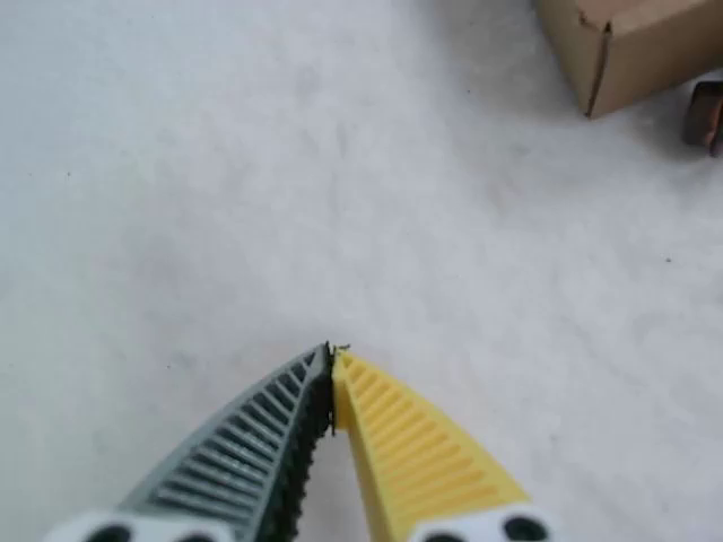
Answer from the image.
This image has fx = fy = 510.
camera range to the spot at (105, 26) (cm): 21.1
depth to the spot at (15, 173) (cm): 20.8
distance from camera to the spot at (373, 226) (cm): 15.9
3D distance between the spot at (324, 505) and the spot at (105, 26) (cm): 20.3
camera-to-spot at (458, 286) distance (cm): 14.8
